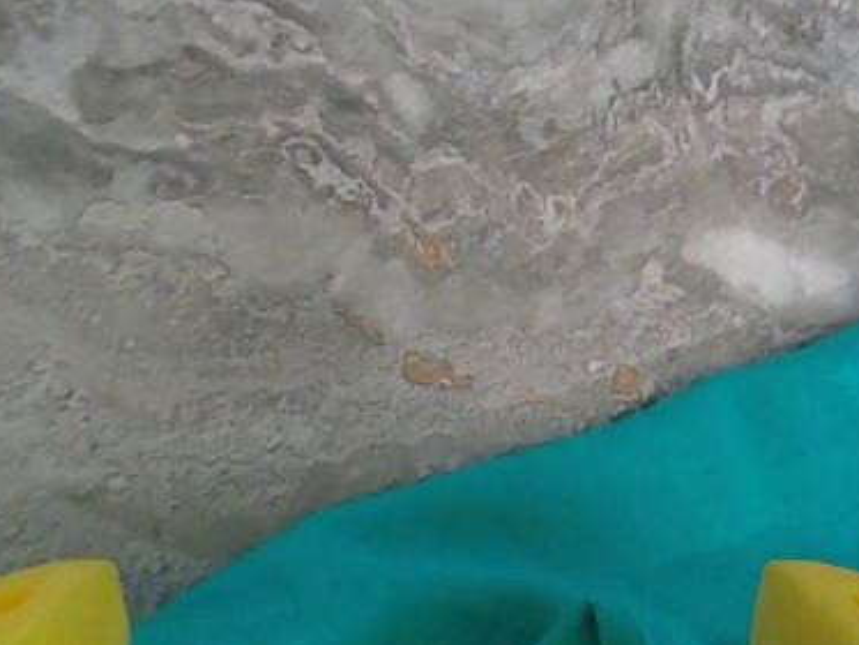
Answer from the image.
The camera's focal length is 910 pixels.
Q1. Find how much the teal cloth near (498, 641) is above or below the end effector axis, per the wrist camera. Roughly is fine.
A1. 0.03 meters down.

Q2. How far is the teal cloth displaced sideways from the gripper fingers? Roughly is fine.
A2. 0.01 meters to the right.

Q3. What's the z-distance of the teal cloth from the camera? Roughly is fine.
A3. 0.13 meters.

